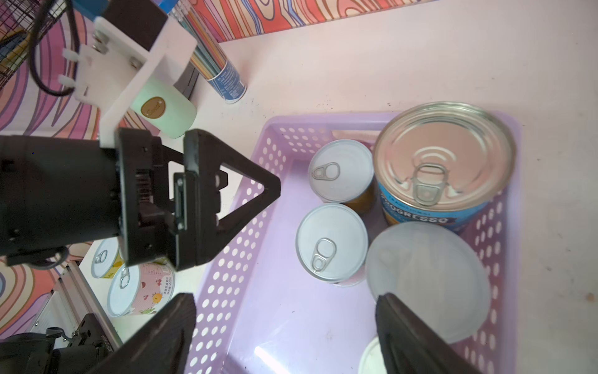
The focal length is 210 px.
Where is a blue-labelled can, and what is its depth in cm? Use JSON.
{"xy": [443, 161], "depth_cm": 15.5}
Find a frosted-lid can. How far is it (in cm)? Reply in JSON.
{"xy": [426, 278], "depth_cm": 15.1}
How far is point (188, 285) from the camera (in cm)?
35.3
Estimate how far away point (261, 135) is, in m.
0.291
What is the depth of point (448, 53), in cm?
31.3
